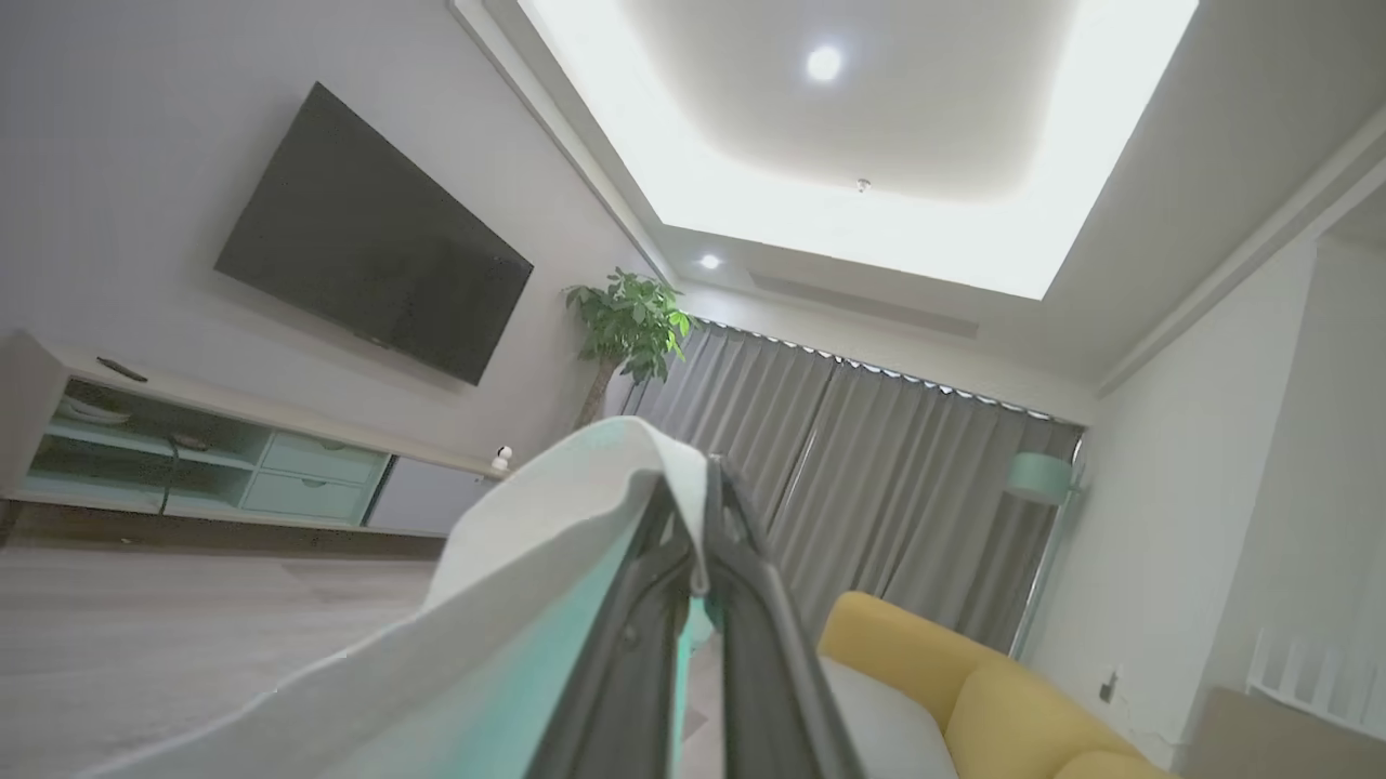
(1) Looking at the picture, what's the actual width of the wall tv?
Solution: 0.71 m.
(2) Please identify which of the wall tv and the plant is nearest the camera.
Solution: The wall tv.
